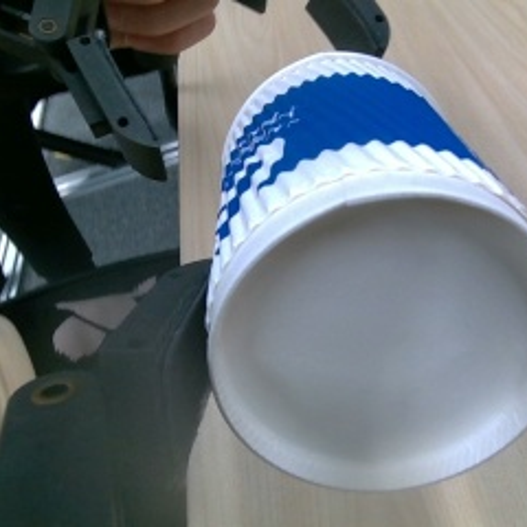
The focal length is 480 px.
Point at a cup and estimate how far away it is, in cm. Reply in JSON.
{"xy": [385, 330], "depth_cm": 7.3}
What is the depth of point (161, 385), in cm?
6.4
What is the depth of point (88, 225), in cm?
124.9
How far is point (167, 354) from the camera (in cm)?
6.6
